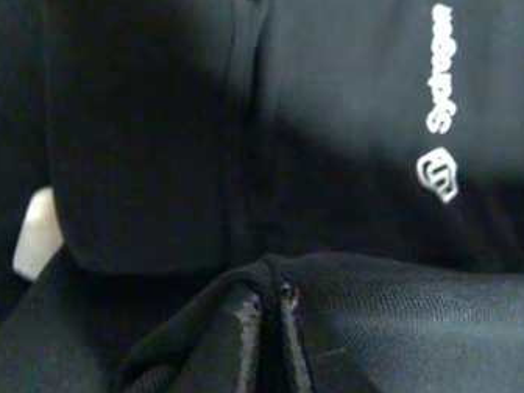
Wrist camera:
please estimate depth for the logo located at (440, 166)
Measure in cm. A rough figure will do. Tell me briefly.
=> About 22cm.
In this picture, how far from the camera is the white tag located at (36, 231) (cm)? A rough figure will do. Answer in a sentence.
=> The camera is 15cm from the white tag located at (36, 231).
How far would I have to move to get from the white tag located at (36, 231) to the logo located at (440, 166) in a straight line (cm)? A rough figure will do. Tell me briefly.
=> Just about 16cm.
